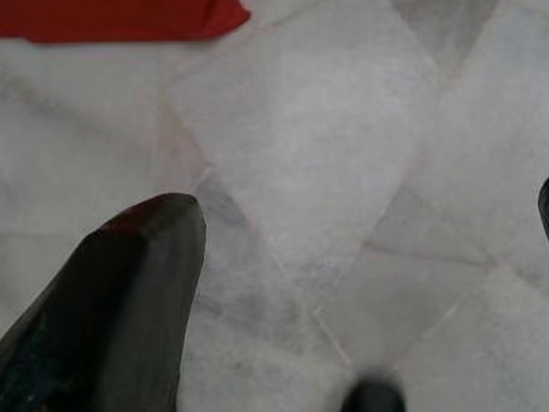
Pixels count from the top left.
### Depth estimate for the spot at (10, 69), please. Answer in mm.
725 mm.

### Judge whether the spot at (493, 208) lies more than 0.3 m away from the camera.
yes

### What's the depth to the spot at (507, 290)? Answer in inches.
Depth: 24.3 in.

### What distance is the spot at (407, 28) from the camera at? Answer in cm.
Maybe 63.8 cm.

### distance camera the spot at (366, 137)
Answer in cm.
Roughly 64.4 cm from the viewpoint.

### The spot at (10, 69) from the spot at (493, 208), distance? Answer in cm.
About 63.8 cm apart.

